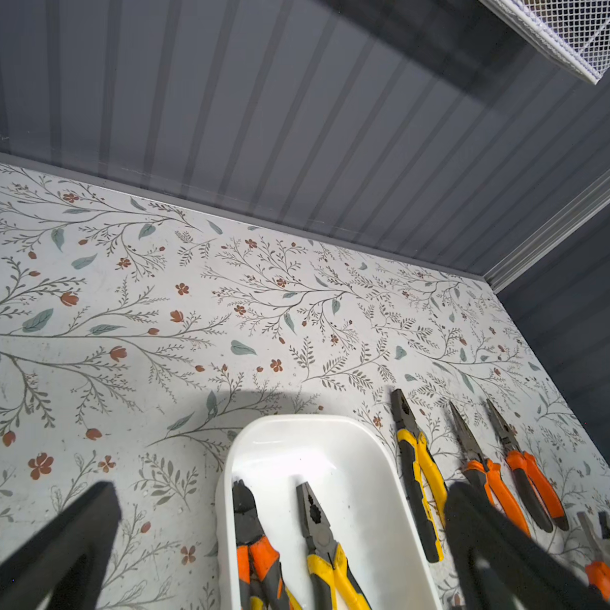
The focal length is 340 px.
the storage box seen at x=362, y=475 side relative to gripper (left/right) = right
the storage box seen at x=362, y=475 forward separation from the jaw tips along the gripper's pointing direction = 16.7 centimetres
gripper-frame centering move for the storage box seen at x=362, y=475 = right: 8.2 centimetres, then down: 20.4 centimetres
